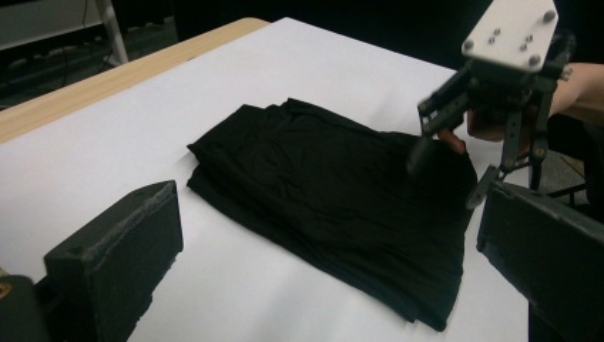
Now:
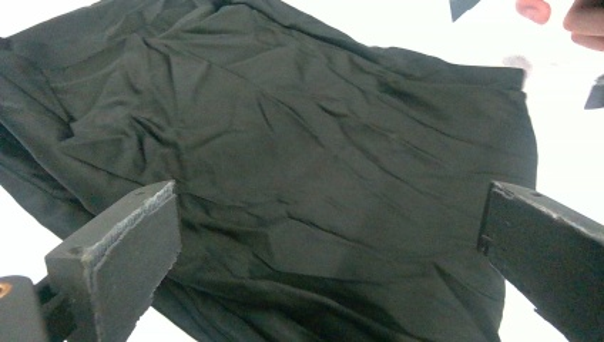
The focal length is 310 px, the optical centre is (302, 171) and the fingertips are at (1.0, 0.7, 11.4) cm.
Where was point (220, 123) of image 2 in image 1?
[317, 176]
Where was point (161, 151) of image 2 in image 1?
[295, 190]
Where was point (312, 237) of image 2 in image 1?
[368, 225]
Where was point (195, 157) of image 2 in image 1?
[310, 192]
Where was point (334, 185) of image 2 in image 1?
[373, 203]
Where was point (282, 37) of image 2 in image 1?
[334, 131]
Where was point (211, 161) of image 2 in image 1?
[317, 193]
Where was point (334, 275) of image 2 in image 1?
[381, 240]
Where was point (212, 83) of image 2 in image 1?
[308, 157]
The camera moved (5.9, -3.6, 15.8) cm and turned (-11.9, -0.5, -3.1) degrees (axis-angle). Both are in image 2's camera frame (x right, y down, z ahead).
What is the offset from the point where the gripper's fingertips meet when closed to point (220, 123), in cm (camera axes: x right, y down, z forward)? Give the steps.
Same point in image 1: (317, 176)
Lens distortion: small
Corrected for the turn = (317, 176) rotated by (11.9, 0.5, 3.1) degrees = (321, 112)
Disparity in x = 321 - 220 = 101 px
Pixels from centre = 321 - 302 = 19 px
Depth = (focal length * move right - pixels from centre * move ahead) / disparity = (310 * 5.9 - 19 * 15.8) / 101 = (1829 - 300.2) / 101 = 1528.8 / 101 = 15.1 cm
Right of the camera = (x - centre x) * depth / focal length = (220 - 302) * 15.1 / 310 = -4.0 cm
Down from the camera = (y - centre y) * depth / focal length = (123 - 171) * 15.1 / 310 = -2.3 cm
From the fingertips = (right, down, depth) - fingertips = (-4.0, -2.3, 15.1) - (1.0, 0.7, 11.4) = (-5.0, -3.0, 3.7) cm
If I closed now, would that point be between the fingertips? no
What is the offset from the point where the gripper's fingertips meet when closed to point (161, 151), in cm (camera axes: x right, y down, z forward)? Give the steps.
Same point in image 1: (295, 190)
Lens distortion: small
Corrected for the turn = (295, 190) rotated by (11.9, 0.5, 3.1) degrees = (298, 125)
Disparity in x = 298 - 161 = 137 px
Pixels from centre = 298 - 302 = -4 px
Depth = (focal length * move right - pixels from centre * move ahead) / disparity = (310 * 5.9 - (-4) * 15.8) / 137 = (1829 - (-63.2)) / 137 = 1892.2 / 137 = 13.8 cm
Right of the camera = (x - centre x) * depth / focal length = (161 - 302) * 13.8 / 310 = -6.3 cm
Down from the camera = (y - centre y) * depth / focal length = (151 - 171) * 13.8 / 310 = -0.9 cm
From the fingertips = (right, down, depth) - fingertips = (-6.3, -0.9, 13.8) - (1.0, 0.7, 11.4) = (-7.3, -1.6, 2.4) cm
If I closed now, would that point be between the fingertips? no
